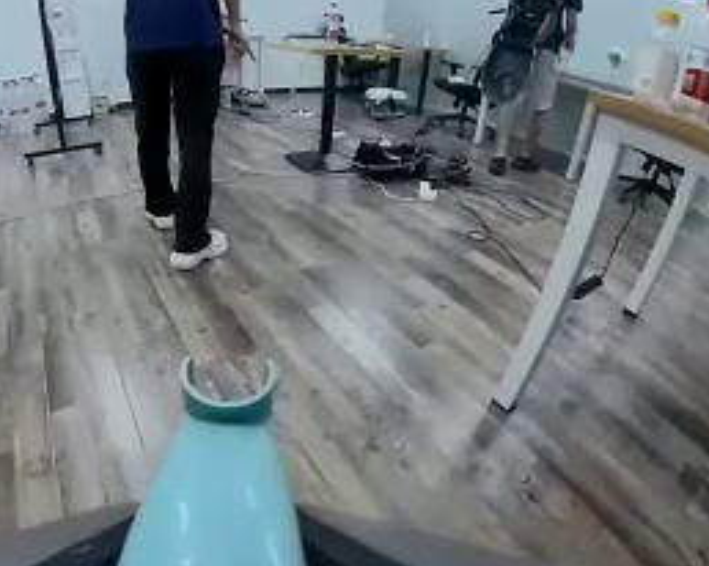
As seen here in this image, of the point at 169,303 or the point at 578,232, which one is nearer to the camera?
the point at 578,232

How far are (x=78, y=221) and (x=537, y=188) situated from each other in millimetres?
2821

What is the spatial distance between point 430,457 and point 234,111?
156.59 inches

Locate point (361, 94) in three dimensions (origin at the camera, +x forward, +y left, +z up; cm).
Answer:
(536.5, -16.7, 247.4)

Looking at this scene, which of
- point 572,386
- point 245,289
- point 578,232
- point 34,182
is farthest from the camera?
point 34,182

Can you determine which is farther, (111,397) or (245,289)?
(245,289)

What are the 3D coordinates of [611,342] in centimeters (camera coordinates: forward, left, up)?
(145.3, -92.2, -19.8)

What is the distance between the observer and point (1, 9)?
271.3 cm

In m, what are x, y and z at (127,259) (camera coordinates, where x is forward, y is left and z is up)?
(1.431, 0.860, 0.097)

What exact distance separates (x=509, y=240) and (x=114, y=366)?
1786mm

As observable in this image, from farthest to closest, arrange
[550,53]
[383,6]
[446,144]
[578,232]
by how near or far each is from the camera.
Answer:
[383,6] > [446,144] > [550,53] > [578,232]

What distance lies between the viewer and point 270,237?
5.658 ft

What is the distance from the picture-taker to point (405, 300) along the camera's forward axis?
145.4cm

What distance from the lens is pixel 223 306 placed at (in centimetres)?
127.8

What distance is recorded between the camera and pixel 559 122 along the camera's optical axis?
3976mm

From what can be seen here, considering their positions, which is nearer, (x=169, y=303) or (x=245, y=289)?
(x=169, y=303)

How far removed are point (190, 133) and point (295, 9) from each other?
439.8cm

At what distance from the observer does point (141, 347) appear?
106.1 centimetres

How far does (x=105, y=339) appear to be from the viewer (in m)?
1.056

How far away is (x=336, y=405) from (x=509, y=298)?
867 millimetres

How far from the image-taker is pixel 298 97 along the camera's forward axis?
4.937 m

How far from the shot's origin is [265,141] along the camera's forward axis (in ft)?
9.981

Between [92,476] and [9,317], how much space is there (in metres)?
0.734
